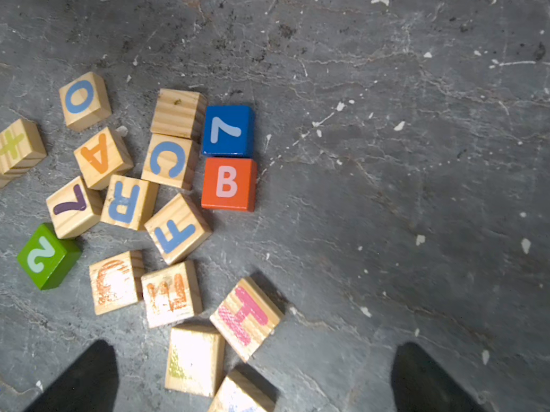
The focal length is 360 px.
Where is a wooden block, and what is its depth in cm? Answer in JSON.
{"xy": [248, 317], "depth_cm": 19.7}
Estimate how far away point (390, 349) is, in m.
0.190
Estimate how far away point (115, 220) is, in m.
0.229
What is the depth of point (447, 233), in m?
0.195
